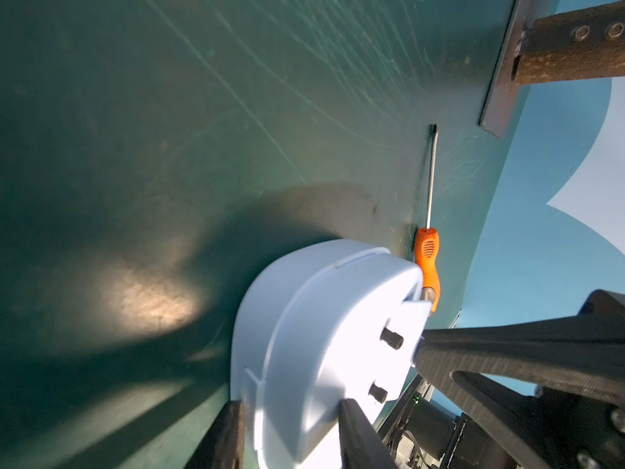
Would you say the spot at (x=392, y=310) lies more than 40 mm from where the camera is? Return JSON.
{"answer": true}

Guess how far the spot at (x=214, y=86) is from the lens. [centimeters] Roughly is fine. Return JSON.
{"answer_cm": 7}

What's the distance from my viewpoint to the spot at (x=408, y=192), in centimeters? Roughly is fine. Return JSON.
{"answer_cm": 19}

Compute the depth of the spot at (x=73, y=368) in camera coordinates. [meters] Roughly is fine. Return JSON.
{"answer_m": 0.06}

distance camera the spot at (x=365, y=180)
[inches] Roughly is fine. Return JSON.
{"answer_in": 5}

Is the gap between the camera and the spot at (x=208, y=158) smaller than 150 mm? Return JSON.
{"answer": true}

